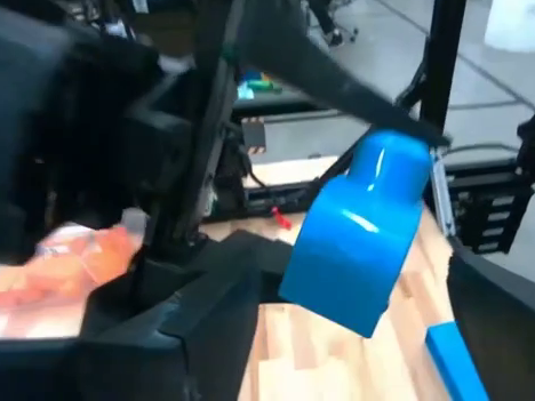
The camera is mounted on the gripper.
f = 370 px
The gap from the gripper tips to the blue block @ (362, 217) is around 0.014 m.
